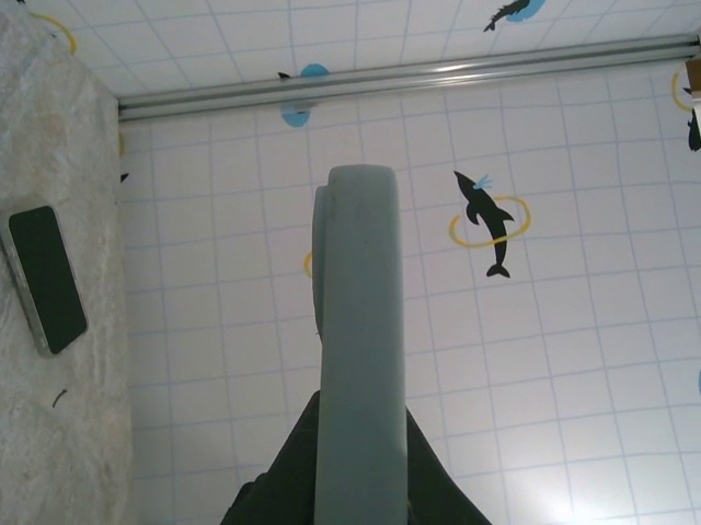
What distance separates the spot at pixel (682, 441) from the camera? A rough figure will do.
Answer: 26 in.
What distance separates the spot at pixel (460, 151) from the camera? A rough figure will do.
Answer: 28 in.
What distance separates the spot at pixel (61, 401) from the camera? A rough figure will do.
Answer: 18 in.
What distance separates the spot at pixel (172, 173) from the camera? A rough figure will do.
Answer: 28 in.
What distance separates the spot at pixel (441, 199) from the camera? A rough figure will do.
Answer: 28 in.
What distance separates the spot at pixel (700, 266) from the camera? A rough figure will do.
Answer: 27 in.
